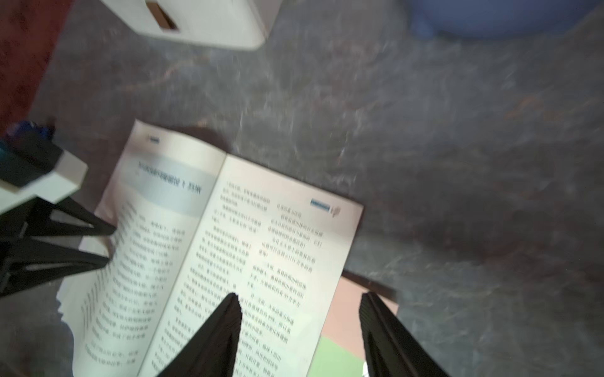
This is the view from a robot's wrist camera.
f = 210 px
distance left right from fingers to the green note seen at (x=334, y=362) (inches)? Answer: Estimate: 1.3 in right.
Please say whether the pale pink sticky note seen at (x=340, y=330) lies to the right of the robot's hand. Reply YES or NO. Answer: YES
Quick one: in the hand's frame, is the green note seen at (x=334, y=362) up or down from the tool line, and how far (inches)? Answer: It's 5.5 in down in the gripper's frame.
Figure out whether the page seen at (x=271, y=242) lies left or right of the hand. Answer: For the page seen at (x=271, y=242), it's left.
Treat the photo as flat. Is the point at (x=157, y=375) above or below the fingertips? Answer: In the photo, the point at (x=157, y=375) is below the fingertips.
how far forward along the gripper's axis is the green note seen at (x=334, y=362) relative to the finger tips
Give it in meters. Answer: The green note seen at (x=334, y=362): 0.047 m.
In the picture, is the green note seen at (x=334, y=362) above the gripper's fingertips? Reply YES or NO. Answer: NO.
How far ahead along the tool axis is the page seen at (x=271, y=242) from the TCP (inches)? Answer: 4.7 in more.
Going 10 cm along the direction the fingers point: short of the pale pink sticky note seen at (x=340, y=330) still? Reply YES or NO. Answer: NO
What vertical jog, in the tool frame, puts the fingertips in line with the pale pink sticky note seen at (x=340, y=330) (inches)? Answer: The gripper should go 4.7 in down.
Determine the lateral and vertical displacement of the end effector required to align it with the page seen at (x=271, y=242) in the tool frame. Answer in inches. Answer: It's 1.2 in left and 2.7 in down in the gripper's frame.
